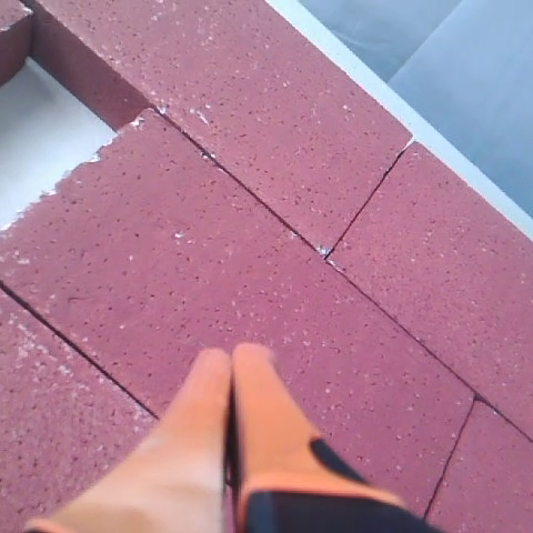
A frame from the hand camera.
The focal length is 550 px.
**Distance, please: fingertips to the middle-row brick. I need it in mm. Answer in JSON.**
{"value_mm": 150}

